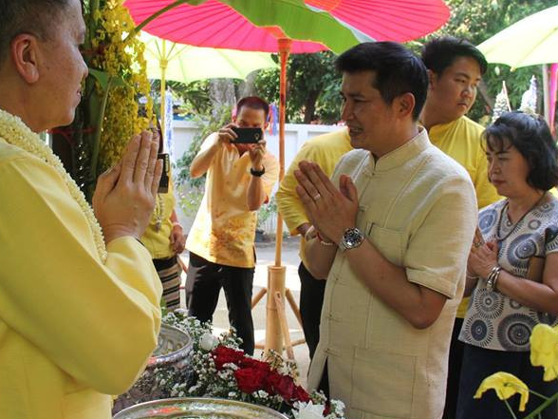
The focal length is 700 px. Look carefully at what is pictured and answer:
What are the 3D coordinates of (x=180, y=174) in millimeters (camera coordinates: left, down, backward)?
(1697, -605, -11982)

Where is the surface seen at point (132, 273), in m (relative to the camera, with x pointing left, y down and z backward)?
(0.24, 0.10, -1.14)

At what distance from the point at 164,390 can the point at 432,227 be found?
2.73 ft

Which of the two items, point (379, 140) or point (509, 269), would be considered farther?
point (509, 269)

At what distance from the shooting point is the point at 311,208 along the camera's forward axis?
2.05 m

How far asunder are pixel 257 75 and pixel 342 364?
41.5 feet

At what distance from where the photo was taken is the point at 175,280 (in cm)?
424

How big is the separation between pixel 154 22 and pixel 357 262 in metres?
2.00

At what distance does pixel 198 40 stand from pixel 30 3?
8.68 feet

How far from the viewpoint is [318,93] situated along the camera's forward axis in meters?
15.1

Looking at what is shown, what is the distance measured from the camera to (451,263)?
188cm

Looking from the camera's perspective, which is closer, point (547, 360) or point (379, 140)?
point (547, 360)

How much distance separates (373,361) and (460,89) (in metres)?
1.51

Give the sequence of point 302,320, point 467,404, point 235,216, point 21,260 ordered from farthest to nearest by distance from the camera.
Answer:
point 235,216 > point 302,320 > point 467,404 > point 21,260

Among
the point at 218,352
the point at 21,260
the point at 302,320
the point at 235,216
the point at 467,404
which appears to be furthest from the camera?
the point at 235,216

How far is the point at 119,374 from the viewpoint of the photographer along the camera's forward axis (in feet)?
3.48

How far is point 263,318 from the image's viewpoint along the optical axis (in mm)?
6526

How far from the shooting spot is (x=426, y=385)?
1.96 m

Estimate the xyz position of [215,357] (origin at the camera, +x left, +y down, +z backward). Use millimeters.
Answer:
(178, 416, -1950)

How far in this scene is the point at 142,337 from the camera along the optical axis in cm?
108

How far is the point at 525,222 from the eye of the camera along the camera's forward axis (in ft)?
8.77

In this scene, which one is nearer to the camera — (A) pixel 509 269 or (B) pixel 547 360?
(B) pixel 547 360

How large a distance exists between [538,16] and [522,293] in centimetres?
208
